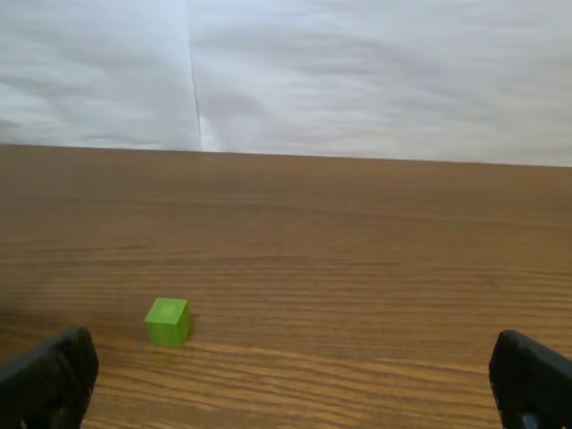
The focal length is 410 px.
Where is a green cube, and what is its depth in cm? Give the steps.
Position in the image: (167, 320)
Endpoints: (166, 345), (169, 299)
Apparent size = sqrt((169 - 166)^2 + (345 - 299)^2) = 46 px
Real size ≈ 3.5 cm
Distance = focal length * real size / apparent size = 410 * 3.5 / 46 = 31.2 cm
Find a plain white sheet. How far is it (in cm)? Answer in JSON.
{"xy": [41, 72], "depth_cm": 62.8}
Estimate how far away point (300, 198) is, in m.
0.525
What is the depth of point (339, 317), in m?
0.345
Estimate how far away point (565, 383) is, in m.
0.074
